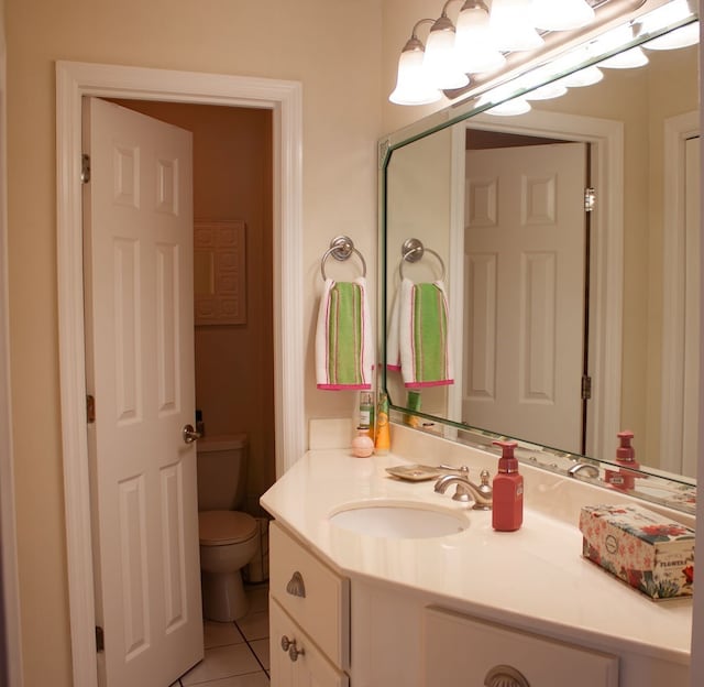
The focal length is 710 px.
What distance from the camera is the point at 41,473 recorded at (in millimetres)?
2150

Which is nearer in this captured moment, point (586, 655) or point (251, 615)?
point (586, 655)

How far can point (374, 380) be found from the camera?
2.42m

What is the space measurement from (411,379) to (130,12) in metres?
1.41

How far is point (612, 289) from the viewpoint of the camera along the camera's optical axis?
1.39m

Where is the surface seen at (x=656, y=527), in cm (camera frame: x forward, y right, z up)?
(114, 49, -30)

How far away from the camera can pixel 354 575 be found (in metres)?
1.27

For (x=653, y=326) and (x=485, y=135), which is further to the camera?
(x=485, y=135)

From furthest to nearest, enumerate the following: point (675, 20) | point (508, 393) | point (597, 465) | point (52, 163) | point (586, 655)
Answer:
1. point (52, 163)
2. point (508, 393)
3. point (597, 465)
4. point (675, 20)
5. point (586, 655)

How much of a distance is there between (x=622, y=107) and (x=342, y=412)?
4.41ft

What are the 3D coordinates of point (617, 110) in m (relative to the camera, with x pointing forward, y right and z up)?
(1.38, 0.51, 0.45)

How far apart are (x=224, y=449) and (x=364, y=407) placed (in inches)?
51.2

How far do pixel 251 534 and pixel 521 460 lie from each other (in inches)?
66.3

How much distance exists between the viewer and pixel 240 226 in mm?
3584

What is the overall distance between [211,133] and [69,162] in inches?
60.1

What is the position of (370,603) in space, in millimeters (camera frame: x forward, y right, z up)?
(1301, 33, -476)

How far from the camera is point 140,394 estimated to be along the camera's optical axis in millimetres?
2377

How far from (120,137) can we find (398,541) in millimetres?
1608

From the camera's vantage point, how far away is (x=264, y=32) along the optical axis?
2264 mm

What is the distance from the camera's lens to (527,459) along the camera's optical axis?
5.41ft

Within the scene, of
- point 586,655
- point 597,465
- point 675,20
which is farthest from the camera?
point 597,465

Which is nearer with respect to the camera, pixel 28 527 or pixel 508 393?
pixel 508 393

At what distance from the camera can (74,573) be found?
2170 millimetres
